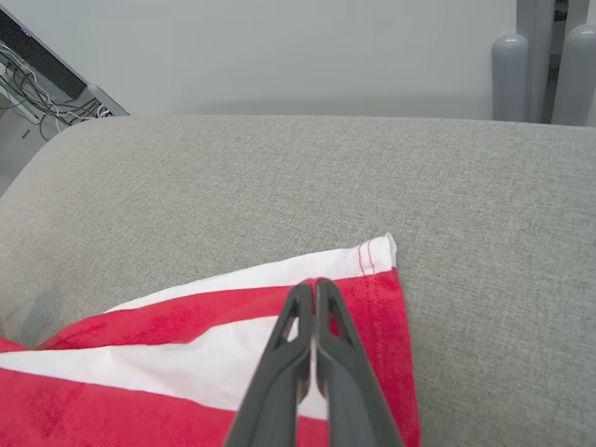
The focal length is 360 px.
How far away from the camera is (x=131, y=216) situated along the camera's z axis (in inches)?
12.86

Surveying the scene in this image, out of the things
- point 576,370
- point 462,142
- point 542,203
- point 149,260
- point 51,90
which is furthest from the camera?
point 51,90

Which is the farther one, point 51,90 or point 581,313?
point 51,90

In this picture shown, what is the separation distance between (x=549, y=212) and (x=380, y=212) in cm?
8.5

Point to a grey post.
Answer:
(542, 66)

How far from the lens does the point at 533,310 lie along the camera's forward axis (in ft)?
0.475

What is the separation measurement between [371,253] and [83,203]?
13.13 inches

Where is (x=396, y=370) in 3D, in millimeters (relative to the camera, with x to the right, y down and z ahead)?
(42, 64, 147)

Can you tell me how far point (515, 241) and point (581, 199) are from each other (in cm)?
3.8

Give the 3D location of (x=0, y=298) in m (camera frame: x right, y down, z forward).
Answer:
(-0.306, 0.077, 0.360)

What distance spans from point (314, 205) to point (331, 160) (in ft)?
0.138

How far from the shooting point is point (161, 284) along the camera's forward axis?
0.833 feet

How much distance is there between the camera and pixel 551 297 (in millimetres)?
145

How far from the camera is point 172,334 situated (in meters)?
0.188

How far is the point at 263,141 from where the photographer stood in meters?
0.310

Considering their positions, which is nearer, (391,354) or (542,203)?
(391,354)

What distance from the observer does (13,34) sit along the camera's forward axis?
1.206 m

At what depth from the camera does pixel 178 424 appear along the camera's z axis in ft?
0.523
